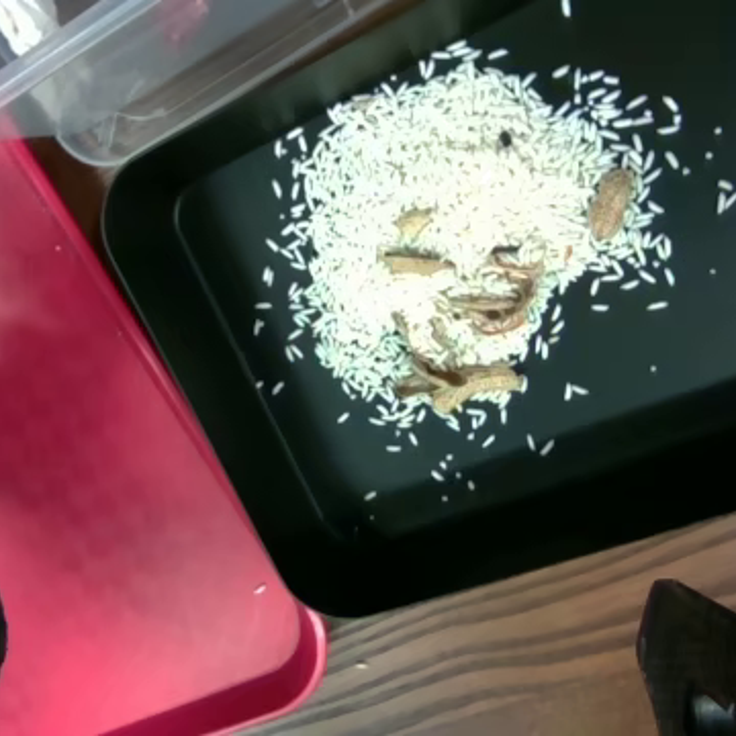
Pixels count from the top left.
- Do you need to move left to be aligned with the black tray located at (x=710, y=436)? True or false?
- false
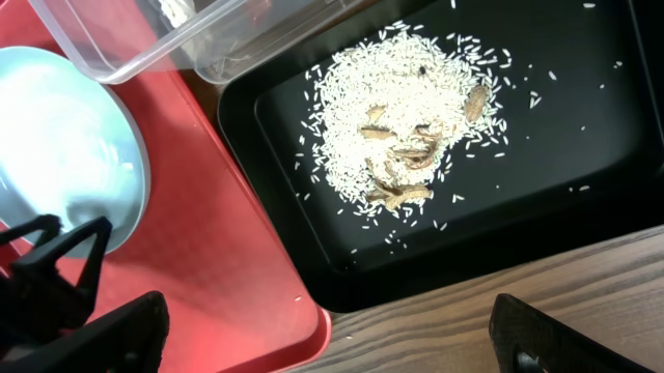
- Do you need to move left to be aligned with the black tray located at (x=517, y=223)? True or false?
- false
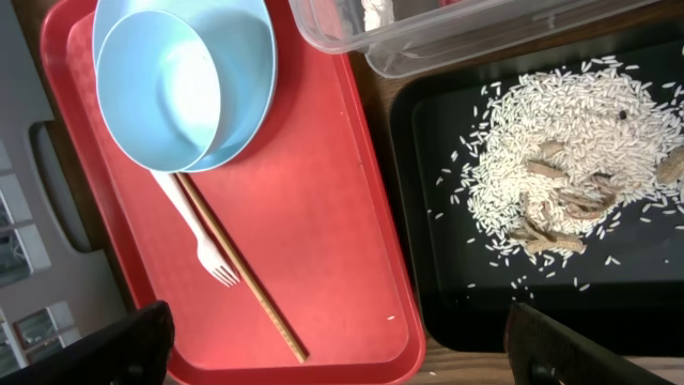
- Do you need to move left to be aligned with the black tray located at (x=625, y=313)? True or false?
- false
